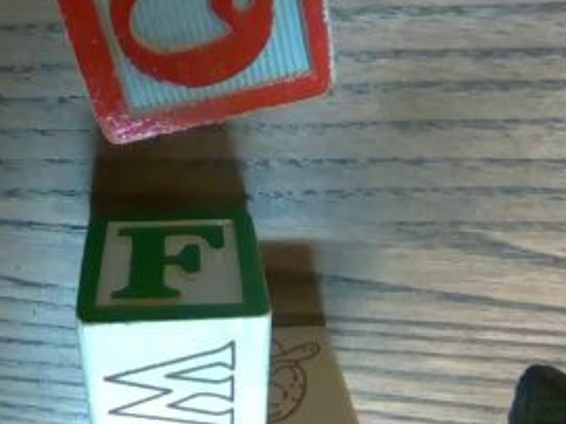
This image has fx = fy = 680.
[request] depth of the point at (103, 189)
I need it in metres. No need to be exact. Digits only.
[reply] 0.12
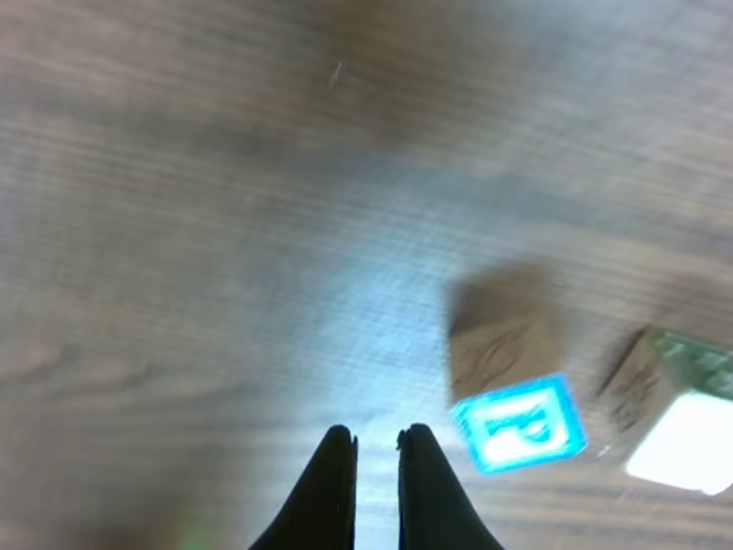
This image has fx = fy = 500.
[request] depth of the point at (231, 460)
I need it in metres. No need to be exact. Digits only.
[reply] 0.20
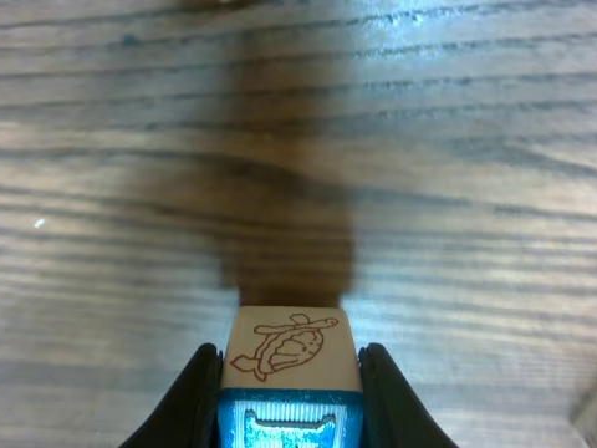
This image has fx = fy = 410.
[request] depth of the point at (382, 290)
I need it in metres. No need to be exact. Digits only.
[reply] 0.11
